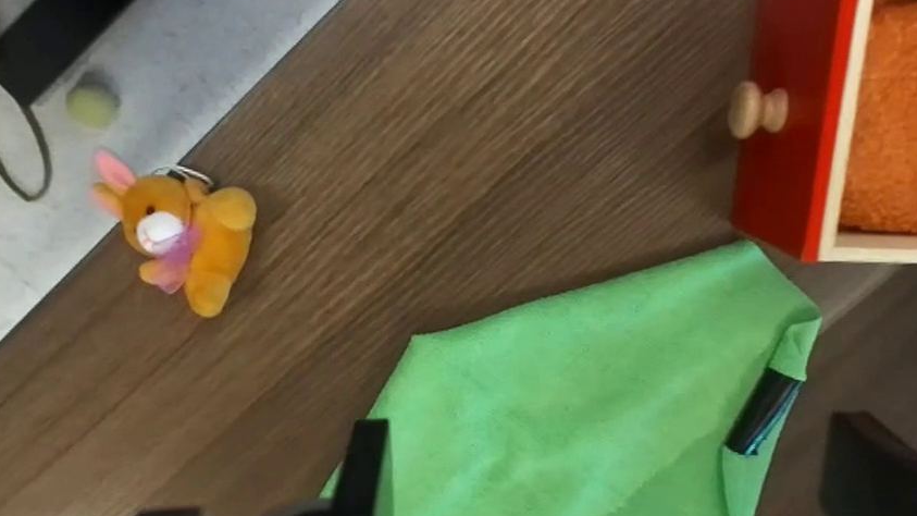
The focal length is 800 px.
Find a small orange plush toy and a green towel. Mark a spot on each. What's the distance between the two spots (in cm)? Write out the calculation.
Small orange plush toy: pixel (188, 222), depth ≈ 35.2 cm
Green towel: pixel (560, 407), depth ≈ 43.0 cm
Difference in the image plane ≈ 19.2 cm
Depth difference = 43.0 − 35.2 = 7.8 cm
Distance = √(difference in the image plane² + depth difference²) = √(19.2² + 7.8²) = 20.7 cm
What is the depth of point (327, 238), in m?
0.390
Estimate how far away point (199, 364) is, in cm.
40.4
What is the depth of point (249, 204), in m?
0.360
